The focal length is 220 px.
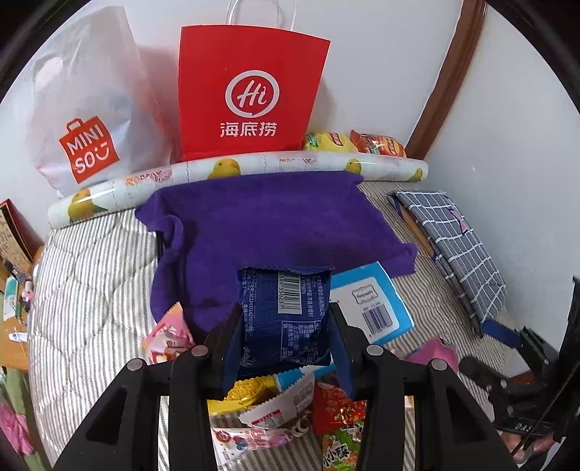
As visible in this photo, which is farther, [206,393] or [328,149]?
[328,149]

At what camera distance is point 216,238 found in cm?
28.8

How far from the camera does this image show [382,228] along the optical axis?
1.086ft

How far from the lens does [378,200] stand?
0.437m

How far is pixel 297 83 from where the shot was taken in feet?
0.923

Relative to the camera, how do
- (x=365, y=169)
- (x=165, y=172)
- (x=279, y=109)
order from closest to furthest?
(x=165, y=172) < (x=279, y=109) < (x=365, y=169)

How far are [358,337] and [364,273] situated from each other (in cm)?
15.8

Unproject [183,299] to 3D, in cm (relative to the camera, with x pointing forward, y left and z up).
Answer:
(22.4, 11.3, -5.3)

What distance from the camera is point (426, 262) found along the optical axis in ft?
1.146

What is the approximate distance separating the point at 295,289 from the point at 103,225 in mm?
340

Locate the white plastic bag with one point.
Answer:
(87, 109)

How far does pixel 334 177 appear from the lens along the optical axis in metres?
0.383

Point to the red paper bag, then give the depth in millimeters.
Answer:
(250,98), 282 millimeters

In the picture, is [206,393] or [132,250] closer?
[206,393]

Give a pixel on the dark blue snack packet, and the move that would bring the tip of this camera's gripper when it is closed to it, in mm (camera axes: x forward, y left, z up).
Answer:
[285,319], offset (-28, 0, 3)

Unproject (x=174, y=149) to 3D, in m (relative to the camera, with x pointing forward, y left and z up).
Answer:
(0.340, 0.205, 0.187)

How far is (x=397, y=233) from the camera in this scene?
15.01 inches

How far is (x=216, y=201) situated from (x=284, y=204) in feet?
0.350

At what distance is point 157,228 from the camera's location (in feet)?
0.790

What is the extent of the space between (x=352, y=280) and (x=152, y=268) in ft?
0.791
